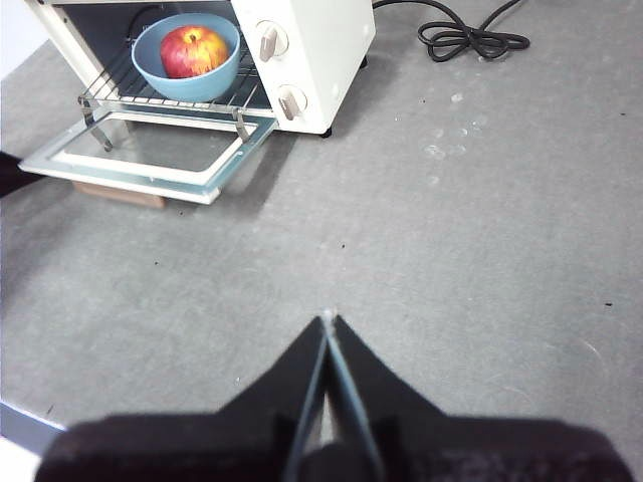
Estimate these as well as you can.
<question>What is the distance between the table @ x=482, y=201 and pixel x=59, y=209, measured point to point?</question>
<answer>53.1 centimetres</answer>
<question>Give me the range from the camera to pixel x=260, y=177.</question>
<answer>56.3 centimetres</answer>
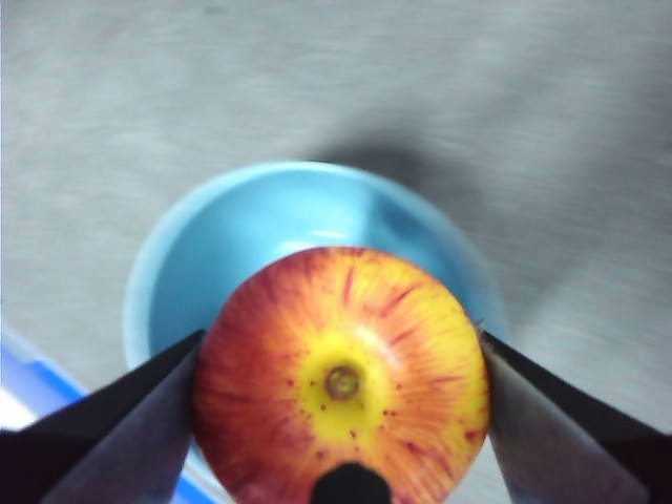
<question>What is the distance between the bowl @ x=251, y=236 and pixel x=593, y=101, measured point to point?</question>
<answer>14.8 centimetres</answer>
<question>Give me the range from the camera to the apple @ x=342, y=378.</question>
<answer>9.8 centimetres</answer>
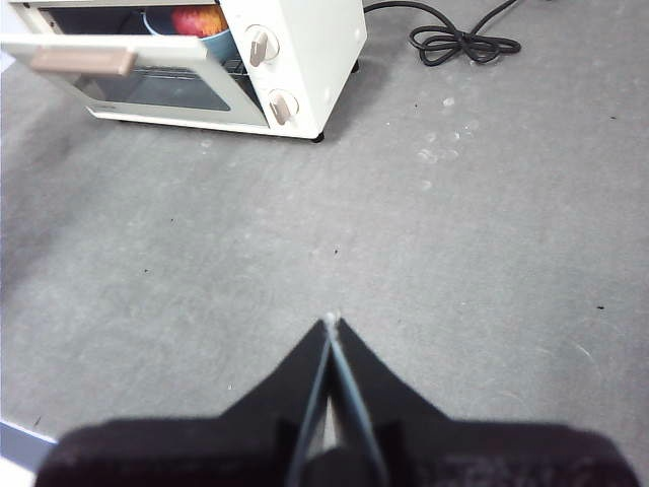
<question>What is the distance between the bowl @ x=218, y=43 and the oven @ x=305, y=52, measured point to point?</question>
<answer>9.5 centimetres</answer>
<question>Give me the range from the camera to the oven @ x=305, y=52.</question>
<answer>47.4 centimetres</answer>
